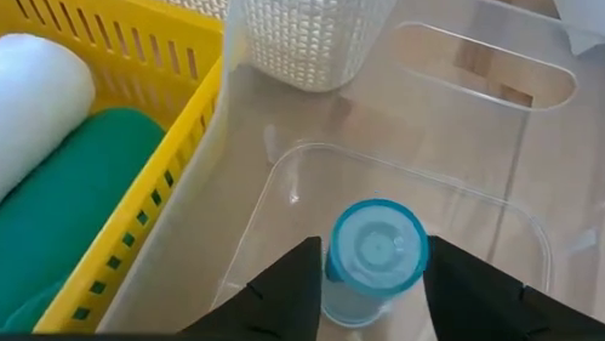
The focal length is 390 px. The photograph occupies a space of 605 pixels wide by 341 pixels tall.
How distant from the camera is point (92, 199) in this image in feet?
0.386

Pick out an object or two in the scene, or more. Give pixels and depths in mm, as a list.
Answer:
- green tube (70,191): 117 mm
- yellow basket (131,70): 157 mm
- white tube (9,106): 111 mm

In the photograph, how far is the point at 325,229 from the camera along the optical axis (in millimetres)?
157

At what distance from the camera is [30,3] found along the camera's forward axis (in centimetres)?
15.1

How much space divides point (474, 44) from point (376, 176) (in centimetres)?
9.8

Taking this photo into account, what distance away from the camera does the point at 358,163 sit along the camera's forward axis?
0.170 metres

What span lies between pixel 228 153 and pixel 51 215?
0.238 feet

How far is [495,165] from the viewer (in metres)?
0.170

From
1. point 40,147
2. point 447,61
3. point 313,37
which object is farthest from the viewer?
point 447,61

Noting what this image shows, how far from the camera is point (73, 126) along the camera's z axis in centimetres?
12.8

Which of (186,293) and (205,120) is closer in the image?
(205,120)

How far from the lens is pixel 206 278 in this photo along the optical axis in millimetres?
148

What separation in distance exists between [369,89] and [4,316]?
0.155m

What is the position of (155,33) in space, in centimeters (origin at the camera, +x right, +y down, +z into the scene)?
(-4.9, -4.6, 13.8)

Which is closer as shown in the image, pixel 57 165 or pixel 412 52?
pixel 57 165

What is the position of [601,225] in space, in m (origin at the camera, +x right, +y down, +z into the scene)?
(0.130, 0.024, 0.157)

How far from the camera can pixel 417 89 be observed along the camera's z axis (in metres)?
0.188

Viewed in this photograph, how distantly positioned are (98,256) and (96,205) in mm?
26
